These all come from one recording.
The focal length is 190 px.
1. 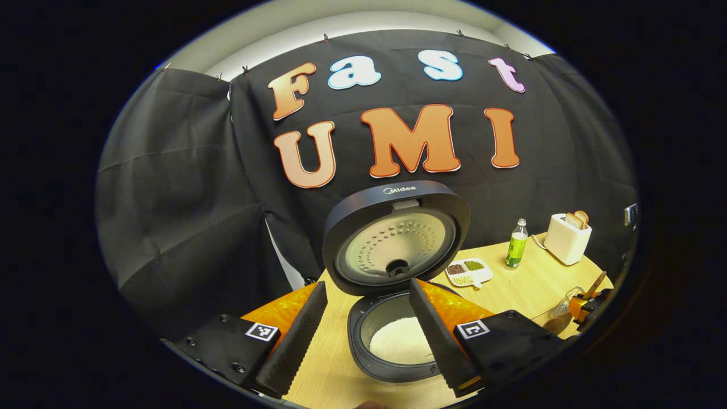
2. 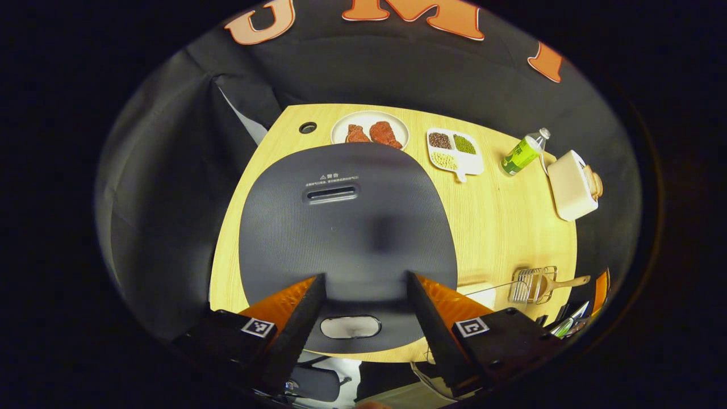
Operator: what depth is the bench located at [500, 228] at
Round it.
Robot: approx. 13 in
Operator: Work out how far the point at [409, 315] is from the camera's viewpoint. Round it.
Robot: approx. 5 in
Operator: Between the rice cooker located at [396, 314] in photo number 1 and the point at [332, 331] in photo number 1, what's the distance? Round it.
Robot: approx. 8 in
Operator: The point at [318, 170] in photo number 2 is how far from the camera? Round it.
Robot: approx. 8 in
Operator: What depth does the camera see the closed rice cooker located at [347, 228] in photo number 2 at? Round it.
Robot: approx. 7 in
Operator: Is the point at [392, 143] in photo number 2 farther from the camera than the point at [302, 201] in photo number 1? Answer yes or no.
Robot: no
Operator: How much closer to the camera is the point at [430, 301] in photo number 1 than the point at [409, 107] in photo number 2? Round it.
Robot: 16 in
